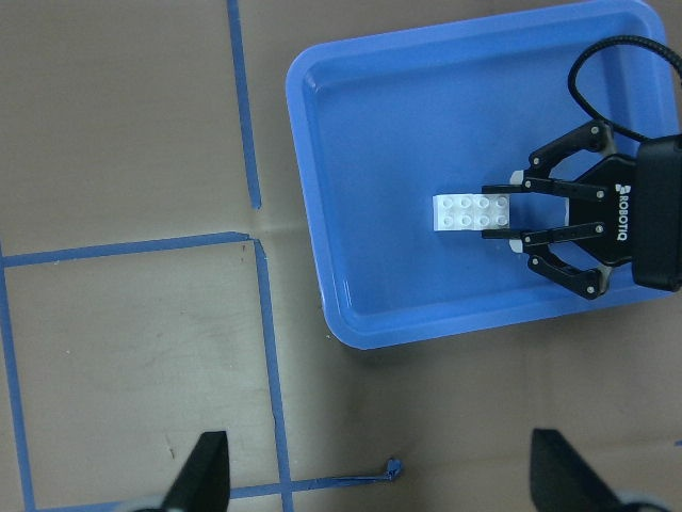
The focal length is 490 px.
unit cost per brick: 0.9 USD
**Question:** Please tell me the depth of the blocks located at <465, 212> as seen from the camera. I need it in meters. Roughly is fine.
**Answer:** 0.44 m.

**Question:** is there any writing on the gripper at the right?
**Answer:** Yes, it says ROBOTIQ.

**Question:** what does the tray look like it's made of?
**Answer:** It looks like smooth molded plastic.

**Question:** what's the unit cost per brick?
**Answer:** Each brick costs 0.9 USD.

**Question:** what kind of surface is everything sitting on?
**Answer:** A flat brownish-grey surface marked with strips of tape.

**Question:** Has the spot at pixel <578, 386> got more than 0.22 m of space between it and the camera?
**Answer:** Yes.

